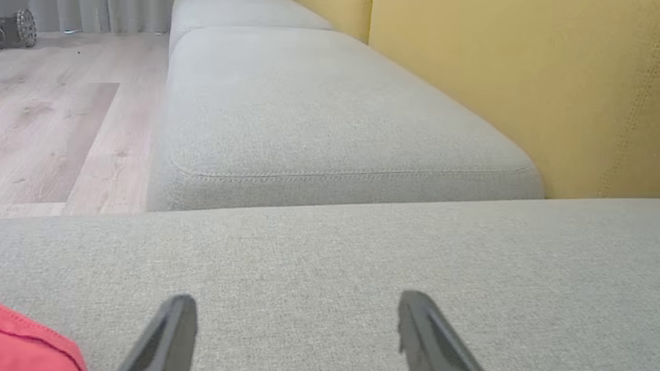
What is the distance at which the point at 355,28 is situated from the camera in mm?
1805

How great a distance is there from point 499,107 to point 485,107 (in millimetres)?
50

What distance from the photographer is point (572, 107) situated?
0.789m

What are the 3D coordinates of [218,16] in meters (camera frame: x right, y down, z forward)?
(-0.388, -0.581, 1.849)

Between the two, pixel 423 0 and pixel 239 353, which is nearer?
pixel 239 353

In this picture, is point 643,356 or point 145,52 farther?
point 145,52

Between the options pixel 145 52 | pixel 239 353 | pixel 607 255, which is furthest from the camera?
pixel 145 52

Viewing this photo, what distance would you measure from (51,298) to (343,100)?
618 mm

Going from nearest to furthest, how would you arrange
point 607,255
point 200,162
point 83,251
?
point 83,251 → point 607,255 → point 200,162

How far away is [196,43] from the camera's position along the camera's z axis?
1.340m

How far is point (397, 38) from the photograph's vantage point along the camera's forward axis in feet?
4.810

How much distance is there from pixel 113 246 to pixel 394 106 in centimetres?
56.8

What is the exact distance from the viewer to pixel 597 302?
0.364 meters

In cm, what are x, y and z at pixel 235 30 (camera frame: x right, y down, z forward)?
(-26.1, -42.0, 146.5)

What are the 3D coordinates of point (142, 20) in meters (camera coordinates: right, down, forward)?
(-1.280, -1.118, 3.583)

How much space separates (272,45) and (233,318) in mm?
1050

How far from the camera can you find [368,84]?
0.989 m

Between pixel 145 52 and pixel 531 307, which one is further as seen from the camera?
pixel 145 52

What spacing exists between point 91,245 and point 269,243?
14.6 centimetres

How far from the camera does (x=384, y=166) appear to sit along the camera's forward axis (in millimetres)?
708

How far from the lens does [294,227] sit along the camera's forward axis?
0.455 m

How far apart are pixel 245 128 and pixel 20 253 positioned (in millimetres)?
402

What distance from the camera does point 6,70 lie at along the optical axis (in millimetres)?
2459
